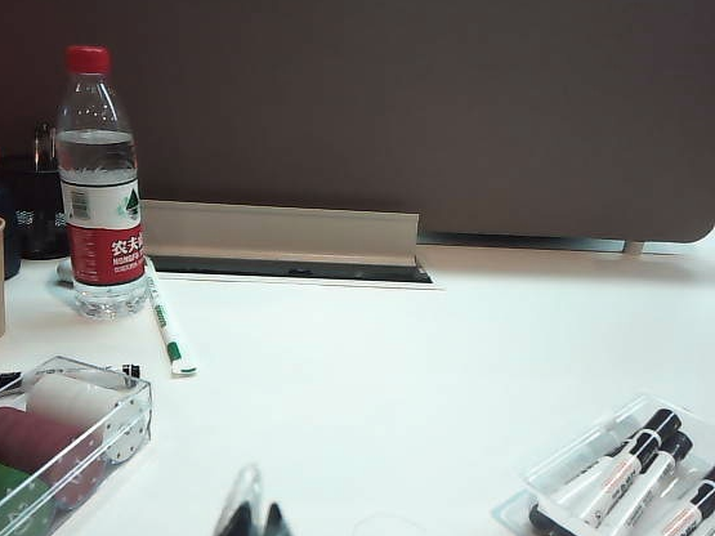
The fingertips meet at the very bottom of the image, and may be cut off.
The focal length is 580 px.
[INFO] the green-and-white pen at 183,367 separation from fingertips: 36.8 centimetres
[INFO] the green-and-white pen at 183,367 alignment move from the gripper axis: 9.4 centimetres to the left / 19.0 centimetres down
